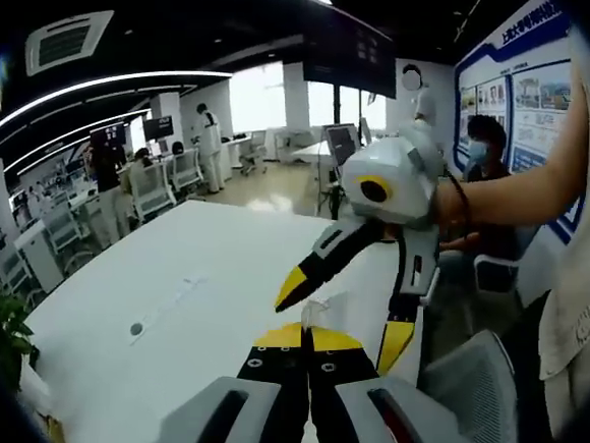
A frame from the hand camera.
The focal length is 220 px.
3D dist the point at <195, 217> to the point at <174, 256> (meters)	0.31
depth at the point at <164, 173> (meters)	2.19
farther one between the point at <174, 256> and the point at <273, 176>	point at <273, 176>
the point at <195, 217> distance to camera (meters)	0.93
